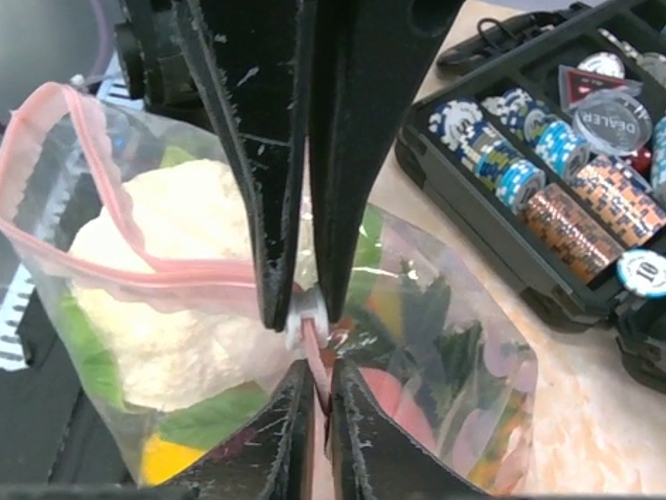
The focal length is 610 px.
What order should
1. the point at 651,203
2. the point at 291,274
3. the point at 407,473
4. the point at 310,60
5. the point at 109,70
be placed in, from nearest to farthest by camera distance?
the point at 407,473 < the point at 310,60 < the point at 291,274 < the point at 651,203 < the point at 109,70

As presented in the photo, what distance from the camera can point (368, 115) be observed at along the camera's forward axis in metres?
0.104

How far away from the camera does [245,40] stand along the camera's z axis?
9.2 cm

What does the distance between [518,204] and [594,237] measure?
0.057 metres

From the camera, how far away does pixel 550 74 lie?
0.519 metres

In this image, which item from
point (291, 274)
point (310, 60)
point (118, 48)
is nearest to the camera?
point (310, 60)

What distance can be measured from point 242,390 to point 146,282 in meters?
0.046

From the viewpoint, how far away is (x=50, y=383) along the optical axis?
1.232 ft

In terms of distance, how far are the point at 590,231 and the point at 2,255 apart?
0.399m

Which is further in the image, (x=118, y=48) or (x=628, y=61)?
(x=628, y=61)

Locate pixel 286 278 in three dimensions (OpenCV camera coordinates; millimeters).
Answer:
(-10, 6, 130)

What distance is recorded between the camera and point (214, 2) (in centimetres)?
8.7

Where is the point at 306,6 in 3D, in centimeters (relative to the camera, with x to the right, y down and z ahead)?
(-0.4, -3.6, 9.2)

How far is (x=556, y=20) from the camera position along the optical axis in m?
0.561

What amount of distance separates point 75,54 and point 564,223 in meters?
0.411

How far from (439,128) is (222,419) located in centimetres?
31.5

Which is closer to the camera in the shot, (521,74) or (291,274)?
(291,274)

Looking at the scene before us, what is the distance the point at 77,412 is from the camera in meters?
0.370

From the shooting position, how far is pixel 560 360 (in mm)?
436

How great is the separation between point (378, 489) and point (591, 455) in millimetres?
387

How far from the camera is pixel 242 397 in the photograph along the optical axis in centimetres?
19.9

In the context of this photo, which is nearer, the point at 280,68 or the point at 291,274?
the point at 280,68

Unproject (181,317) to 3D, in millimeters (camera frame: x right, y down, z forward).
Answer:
(-48, 22, 193)
